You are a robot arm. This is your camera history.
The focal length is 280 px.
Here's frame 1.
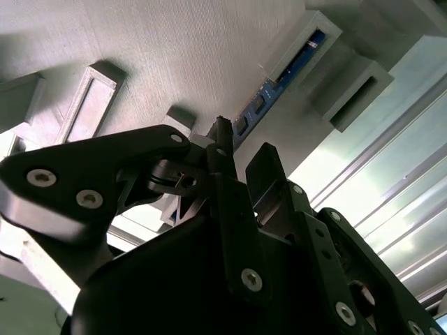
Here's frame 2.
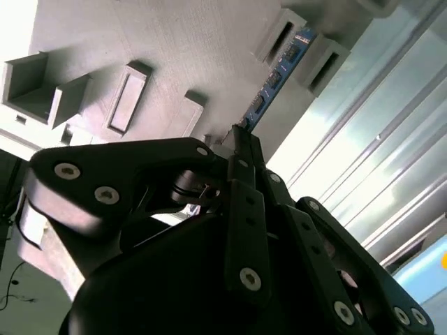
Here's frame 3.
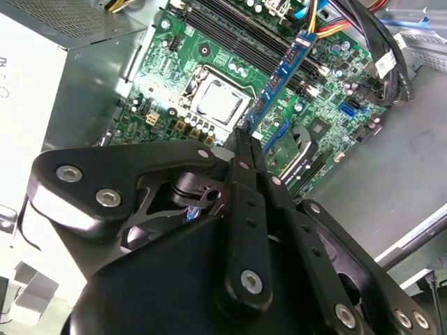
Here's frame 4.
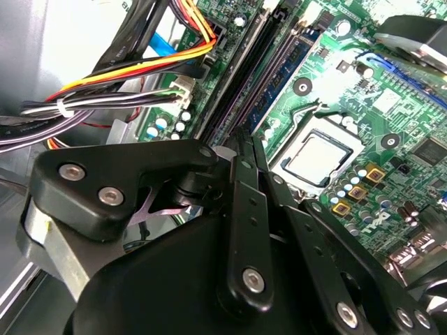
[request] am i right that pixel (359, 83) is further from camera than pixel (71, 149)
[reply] yep
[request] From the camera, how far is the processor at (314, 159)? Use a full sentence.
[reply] From the lens, the processor at (314, 159) is about 7.7 in away.
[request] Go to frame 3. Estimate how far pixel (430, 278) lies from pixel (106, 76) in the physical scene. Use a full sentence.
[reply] The distance of pixel (106, 76) from pixel (430, 278) is about 21.3 in.
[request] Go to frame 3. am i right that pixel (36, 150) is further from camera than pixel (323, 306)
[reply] yep
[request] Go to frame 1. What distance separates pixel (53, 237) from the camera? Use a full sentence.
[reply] The estimated depth of pixel (53, 237) from the camera is 2.5 in.
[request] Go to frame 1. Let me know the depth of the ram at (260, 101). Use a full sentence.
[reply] The ram at (260, 101) lies at roughly 5.6 in from the camera.
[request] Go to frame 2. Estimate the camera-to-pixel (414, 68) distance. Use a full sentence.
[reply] The distance from the camera to pixel (414, 68) is 8.2 in.
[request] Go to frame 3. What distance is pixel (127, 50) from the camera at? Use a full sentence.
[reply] In camera coordinates, pixel (127, 50) has a depth of 9.7 in.
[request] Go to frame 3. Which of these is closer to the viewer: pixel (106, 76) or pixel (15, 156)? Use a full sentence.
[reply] Of pixel (106, 76) and pixel (15, 156), nearest the camera position is pixel (15, 156).
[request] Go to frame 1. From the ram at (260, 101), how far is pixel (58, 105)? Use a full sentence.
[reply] distance from the ram at (260, 101) to pixel (58, 105) is roughly 4.8 in
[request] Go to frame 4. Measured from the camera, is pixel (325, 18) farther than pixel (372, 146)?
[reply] nope
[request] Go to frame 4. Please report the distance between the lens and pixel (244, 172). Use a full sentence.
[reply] In camera coordinates, pixel (244, 172) has a depth of 4.5 in.
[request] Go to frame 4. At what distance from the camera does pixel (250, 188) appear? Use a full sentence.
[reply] From the lens, pixel (250, 188) is about 4.0 in away.
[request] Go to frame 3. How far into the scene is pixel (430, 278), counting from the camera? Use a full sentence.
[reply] Pixel (430, 278) lies at roughly 17.3 in from the camera.
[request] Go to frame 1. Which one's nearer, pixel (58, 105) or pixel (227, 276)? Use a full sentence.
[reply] Pixel (58, 105) and pixel (227, 276) differ in depth, and the closer of them is pixel (227, 276).
